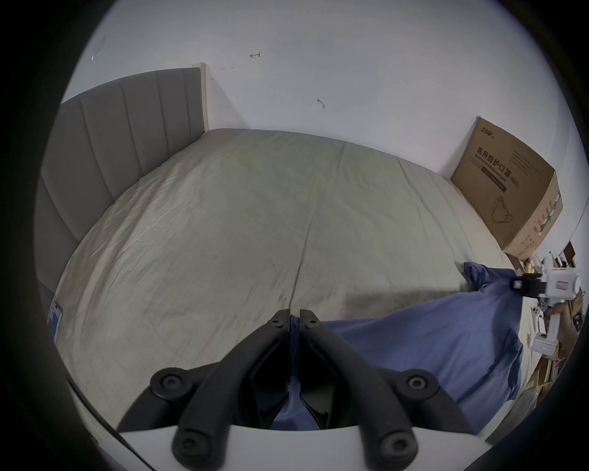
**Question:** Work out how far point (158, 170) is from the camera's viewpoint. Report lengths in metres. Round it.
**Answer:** approximately 0.43m

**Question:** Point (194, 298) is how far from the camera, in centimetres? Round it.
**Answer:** approximately 21cm

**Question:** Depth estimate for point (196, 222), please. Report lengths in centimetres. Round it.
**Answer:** approximately 30cm

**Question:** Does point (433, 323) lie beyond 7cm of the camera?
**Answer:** yes

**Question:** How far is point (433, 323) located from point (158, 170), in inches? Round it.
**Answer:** approximately 30in

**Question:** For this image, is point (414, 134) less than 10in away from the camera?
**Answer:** no

